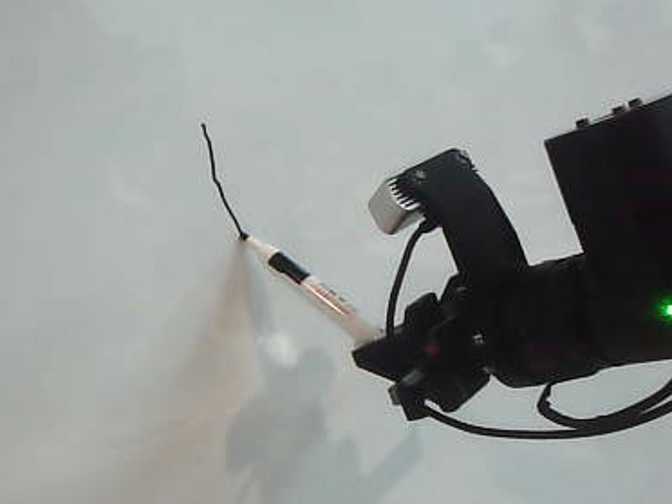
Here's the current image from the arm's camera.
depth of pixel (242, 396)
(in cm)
55.5
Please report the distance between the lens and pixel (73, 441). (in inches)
19.8
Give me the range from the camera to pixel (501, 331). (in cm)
41.9
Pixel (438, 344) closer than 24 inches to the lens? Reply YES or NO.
YES.
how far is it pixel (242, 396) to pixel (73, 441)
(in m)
0.117
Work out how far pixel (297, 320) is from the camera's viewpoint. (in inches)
22.4
